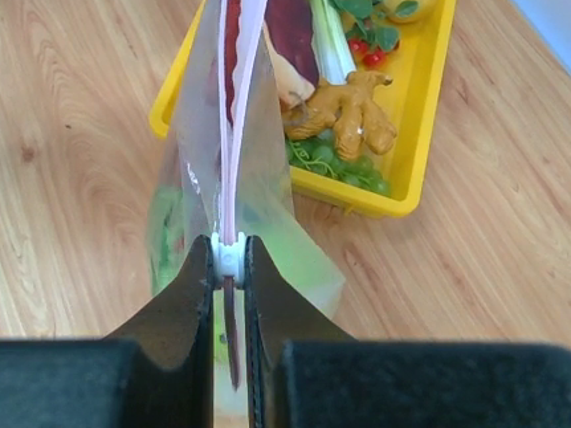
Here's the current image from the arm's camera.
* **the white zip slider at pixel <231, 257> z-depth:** 13 centimetres
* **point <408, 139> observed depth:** 50 centimetres
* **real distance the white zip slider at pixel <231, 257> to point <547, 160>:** 53 centimetres
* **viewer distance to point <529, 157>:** 56 centimetres
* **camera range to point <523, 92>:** 59 centimetres
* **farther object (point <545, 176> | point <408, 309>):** point <545, 176>
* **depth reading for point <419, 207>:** 52 centimetres
